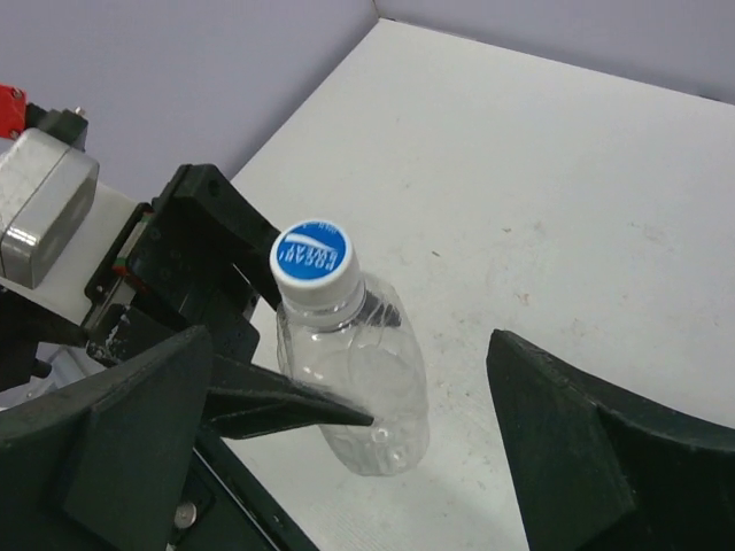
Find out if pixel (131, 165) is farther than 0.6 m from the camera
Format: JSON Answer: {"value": true}
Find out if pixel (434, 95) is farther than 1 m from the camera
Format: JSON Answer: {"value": false}
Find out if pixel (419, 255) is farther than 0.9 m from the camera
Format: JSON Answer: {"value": false}
